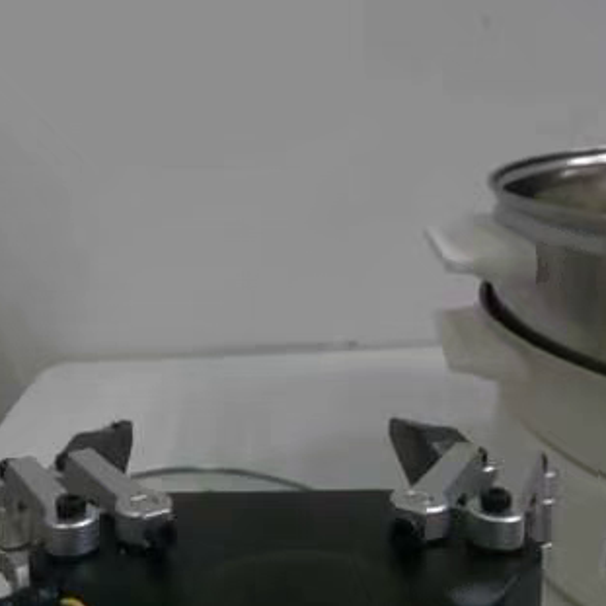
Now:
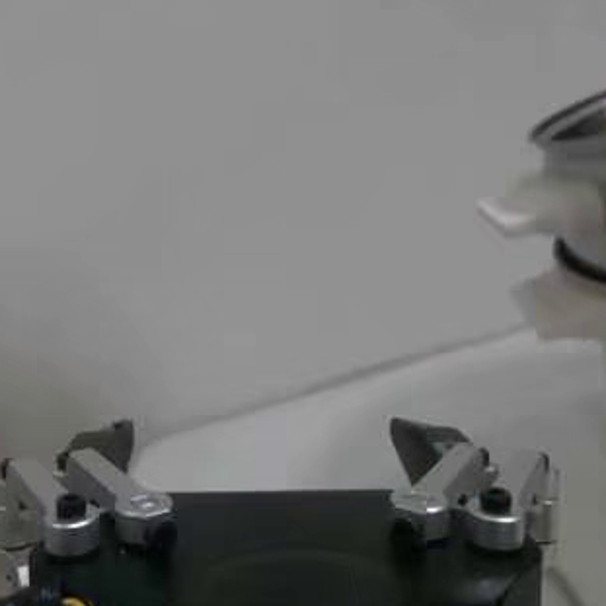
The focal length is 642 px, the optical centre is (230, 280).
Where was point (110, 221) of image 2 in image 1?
[66, 138]
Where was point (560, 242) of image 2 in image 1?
[487, 285]
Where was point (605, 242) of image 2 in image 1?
[526, 297]
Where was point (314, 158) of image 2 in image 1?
[283, 134]
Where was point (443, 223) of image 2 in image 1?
[386, 229]
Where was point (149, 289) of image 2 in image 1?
[88, 217]
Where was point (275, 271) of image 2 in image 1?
[217, 232]
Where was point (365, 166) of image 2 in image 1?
[329, 155]
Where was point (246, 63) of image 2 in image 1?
[243, 20]
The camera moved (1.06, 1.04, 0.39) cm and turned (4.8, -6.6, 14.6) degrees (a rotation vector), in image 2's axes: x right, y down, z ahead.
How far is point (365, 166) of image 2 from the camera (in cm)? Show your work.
Match in image 1: (329, 155)
Lens distortion: small
Without the rotation = (329, 155) rotated by (-4.8, 6.6, -14.6) degrees = (375, 177)
Shift in y = 177 - 166 = 11 px
Pixels from centre = 177 - 280 = -103 px
Depth = (focal length × move down - pixels from centre × move ahead) / shift = (642 × 1.04 - (-103) × 0.39) / 11 = (667.68 - (-40.17)) / 11 = 707.85 / 11 = 64.4 cm
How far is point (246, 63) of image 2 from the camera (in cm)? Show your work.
Match in image 1: (243, 20)
Lens distortion: small
Without the rotation = (243, 20) rotated by (-4.8, 6.6, -14.6) degrees = (257, 75)
Shift in y = 75 - 63 = 12 px
Pixels from centre = 75 - 280 = -205 px
Depth = (focal length × move down - pixels from centre × move ahead) / shift = (642 × 1.04 - (-205) × 0.39) / 12 = (667.68 - (-79.95)) / 12 = 747.63 / 12 = 62.3 cm
